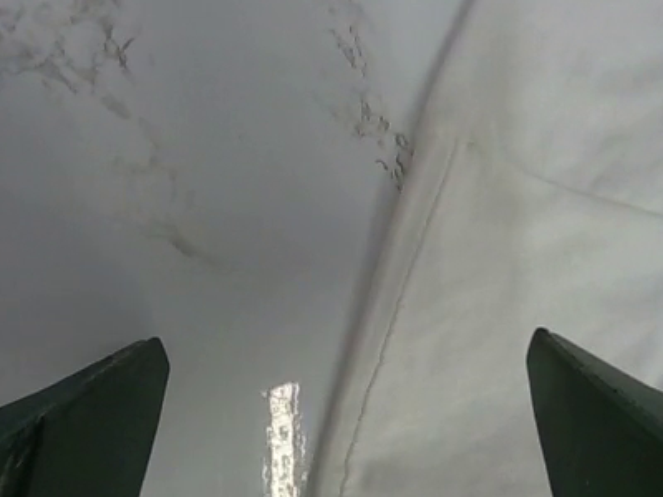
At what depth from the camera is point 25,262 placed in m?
0.139

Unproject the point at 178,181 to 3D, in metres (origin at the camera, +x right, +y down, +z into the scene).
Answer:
(-0.035, -0.015, 0.149)

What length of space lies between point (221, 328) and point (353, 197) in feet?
0.152

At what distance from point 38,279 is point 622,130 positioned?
165 millimetres

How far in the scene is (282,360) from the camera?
0.541 ft

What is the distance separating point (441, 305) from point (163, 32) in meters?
0.099

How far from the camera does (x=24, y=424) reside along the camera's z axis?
9.3 cm

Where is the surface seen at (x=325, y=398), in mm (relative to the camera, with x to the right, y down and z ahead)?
(-2, 40, 171)

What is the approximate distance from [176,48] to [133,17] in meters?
0.011

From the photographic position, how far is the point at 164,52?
5.64 inches

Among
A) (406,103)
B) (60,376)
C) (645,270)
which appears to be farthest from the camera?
(645,270)

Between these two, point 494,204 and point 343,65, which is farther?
point 494,204

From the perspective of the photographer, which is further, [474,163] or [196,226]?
[474,163]

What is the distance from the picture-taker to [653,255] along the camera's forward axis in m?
0.207

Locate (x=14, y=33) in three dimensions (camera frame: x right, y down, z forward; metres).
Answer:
(-0.064, -0.043, 0.132)

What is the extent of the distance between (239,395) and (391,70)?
90 millimetres

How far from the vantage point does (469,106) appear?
0.568ft

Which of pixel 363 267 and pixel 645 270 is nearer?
pixel 363 267

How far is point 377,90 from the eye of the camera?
16.3cm

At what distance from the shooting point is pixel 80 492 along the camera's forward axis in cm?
10.6

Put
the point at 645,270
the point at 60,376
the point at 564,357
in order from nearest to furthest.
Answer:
the point at 564,357, the point at 60,376, the point at 645,270

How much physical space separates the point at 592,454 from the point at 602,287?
103mm

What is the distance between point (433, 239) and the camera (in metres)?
0.176
